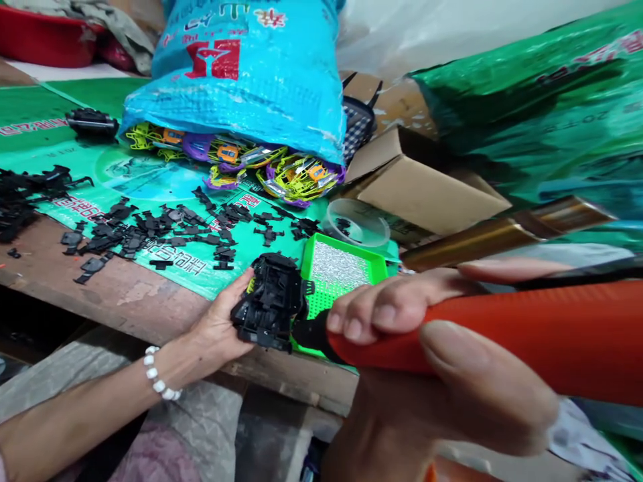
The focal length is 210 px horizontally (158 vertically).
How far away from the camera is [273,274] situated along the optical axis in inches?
11.51

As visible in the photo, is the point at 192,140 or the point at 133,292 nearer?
the point at 133,292

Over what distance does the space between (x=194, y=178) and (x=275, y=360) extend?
16.76 inches

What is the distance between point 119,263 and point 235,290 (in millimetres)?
165

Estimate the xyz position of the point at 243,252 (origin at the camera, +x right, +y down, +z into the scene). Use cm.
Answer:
(-12.1, 2.6, 32.1)

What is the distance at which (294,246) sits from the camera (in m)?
0.395

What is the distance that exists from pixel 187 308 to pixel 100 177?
324 millimetres

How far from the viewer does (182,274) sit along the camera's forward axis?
24.2 centimetres

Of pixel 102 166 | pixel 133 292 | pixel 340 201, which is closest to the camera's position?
pixel 133 292

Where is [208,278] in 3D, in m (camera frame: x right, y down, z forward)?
(-0.152, 0.072, 0.261)

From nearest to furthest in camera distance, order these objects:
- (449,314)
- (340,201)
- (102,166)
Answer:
1. (449,314)
2. (102,166)
3. (340,201)

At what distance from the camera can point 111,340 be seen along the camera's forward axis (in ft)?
0.883

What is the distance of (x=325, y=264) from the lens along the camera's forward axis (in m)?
0.392

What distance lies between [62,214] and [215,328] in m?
0.289

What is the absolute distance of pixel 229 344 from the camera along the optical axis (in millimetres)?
184

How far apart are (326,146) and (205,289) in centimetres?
42.3

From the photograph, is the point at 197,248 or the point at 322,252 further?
the point at 322,252

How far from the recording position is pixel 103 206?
0.734ft

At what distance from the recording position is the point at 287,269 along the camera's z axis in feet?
0.984

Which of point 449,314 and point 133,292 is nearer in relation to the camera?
point 449,314

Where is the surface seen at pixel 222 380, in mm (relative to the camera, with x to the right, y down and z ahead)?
(-139, 274, 279)

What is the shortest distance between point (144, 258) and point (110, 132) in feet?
1.302

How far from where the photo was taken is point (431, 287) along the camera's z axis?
4.64 inches
